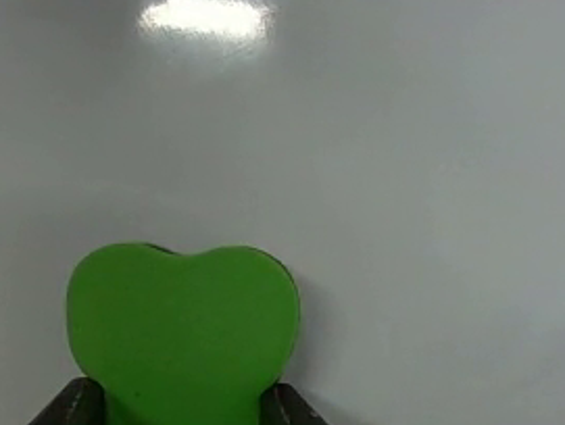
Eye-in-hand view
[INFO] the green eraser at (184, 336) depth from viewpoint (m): 0.140
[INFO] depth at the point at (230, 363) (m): 0.140
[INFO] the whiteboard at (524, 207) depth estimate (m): 0.147
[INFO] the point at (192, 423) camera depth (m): 0.138
